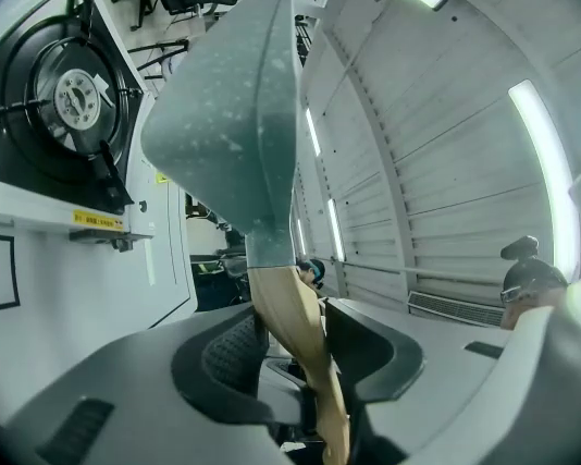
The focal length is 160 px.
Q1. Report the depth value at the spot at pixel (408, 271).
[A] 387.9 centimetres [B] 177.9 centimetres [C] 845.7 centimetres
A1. B

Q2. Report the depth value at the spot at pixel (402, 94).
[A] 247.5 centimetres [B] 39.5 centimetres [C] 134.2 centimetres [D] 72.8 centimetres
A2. C

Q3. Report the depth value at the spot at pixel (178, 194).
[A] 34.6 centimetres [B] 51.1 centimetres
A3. B

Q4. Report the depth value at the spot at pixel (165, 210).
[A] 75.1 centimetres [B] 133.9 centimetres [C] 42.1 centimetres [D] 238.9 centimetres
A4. C

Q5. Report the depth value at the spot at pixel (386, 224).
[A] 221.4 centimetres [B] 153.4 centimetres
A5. A

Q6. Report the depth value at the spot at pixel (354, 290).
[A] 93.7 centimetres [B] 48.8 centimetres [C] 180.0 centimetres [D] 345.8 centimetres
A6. D

